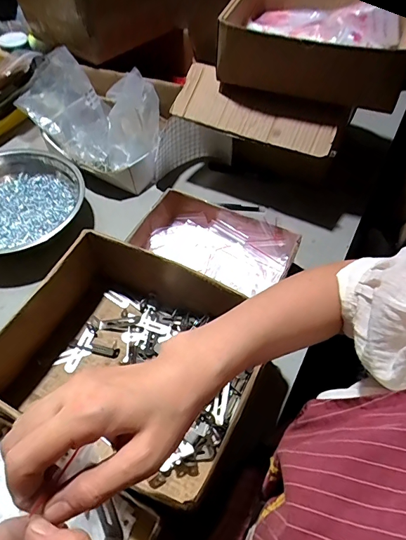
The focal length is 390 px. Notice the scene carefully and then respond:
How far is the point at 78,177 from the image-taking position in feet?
2.342

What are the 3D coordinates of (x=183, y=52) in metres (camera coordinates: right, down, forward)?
(-0.044, -0.494, 0.889)

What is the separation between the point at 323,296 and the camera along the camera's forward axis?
37.5 centimetres

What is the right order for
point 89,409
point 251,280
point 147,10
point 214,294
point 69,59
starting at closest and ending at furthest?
point 89,409
point 214,294
point 251,280
point 69,59
point 147,10

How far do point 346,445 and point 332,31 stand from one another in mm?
653

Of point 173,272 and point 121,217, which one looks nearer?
point 173,272

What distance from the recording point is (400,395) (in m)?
0.265

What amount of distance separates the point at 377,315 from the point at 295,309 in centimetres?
6.8

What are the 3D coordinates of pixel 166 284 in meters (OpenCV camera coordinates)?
(-0.055, 0.021, 0.584)

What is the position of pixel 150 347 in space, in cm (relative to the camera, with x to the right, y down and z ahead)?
(-7.7, 11.4, 57.6)

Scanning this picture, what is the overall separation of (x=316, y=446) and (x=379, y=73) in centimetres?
46.8

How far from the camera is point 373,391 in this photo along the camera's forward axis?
36.9 centimetres

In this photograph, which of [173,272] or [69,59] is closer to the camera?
[173,272]

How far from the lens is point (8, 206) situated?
73.7 centimetres

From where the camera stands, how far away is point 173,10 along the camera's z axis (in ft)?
2.608

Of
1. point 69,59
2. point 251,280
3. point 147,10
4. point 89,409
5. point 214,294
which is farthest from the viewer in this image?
point 147,10

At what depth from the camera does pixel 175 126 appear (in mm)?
748

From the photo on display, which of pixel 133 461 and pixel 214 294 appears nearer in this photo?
pixel 133 461

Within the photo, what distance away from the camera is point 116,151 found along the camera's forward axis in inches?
30.20

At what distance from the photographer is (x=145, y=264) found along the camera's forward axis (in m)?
0.570

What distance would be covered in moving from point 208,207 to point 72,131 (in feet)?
1.117

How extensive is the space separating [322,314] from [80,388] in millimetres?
227

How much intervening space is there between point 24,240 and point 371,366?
58.3 cm
